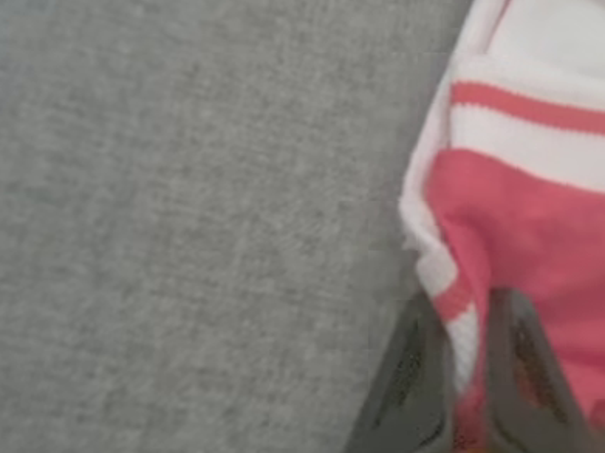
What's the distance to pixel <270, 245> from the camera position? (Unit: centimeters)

About 10.6 centimeters.

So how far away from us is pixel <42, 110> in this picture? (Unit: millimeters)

Approximately 107 millimeters.

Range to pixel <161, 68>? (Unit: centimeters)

That's 11.2 centimeters.

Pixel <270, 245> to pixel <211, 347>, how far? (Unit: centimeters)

That's roughly 1.6 centimeters.

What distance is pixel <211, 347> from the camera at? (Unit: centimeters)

Roughly 10.0 centimeters.

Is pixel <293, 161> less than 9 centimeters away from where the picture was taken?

No.

